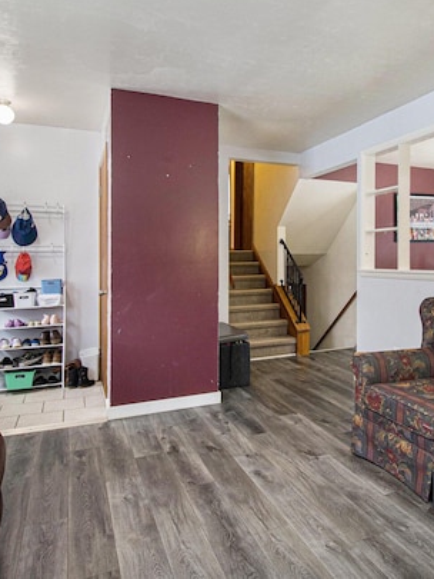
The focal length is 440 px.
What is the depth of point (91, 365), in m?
4.63
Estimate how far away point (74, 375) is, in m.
4.43
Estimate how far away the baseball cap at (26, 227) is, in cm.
428.5
